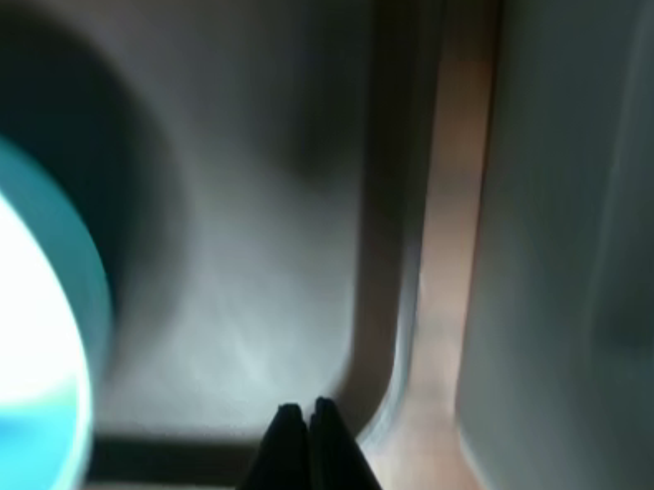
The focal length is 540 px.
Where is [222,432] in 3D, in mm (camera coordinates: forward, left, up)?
(166, 33, -59)

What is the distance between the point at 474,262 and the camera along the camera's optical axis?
6.02 inches

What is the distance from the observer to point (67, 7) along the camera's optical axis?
13.7 cm

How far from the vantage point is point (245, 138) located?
14.6cm

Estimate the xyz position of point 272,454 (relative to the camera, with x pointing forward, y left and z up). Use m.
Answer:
(0.075, 0.008, -0.030)

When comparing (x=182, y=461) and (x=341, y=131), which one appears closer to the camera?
(x=341, y=131)

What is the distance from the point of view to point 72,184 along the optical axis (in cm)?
14.8

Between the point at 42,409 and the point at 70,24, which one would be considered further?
the point at 42,409

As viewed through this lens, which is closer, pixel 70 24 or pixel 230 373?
pixel 70 24

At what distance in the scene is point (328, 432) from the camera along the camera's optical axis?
0.272ft

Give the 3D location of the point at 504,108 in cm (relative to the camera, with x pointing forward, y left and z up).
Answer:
(14.0, -4.5, 3.5)

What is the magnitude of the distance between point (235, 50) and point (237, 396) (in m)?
0.100

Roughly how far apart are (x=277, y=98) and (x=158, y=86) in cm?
3.2

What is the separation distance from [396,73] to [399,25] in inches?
0.47

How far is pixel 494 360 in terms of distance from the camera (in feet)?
0.476

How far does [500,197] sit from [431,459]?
0.277ft

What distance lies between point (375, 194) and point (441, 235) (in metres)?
0.022

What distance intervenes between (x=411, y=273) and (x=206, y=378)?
6.9 centimetres

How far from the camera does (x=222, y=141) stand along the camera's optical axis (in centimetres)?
14.6

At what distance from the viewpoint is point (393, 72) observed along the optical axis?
0.142 m

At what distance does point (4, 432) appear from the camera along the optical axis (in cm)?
16.0
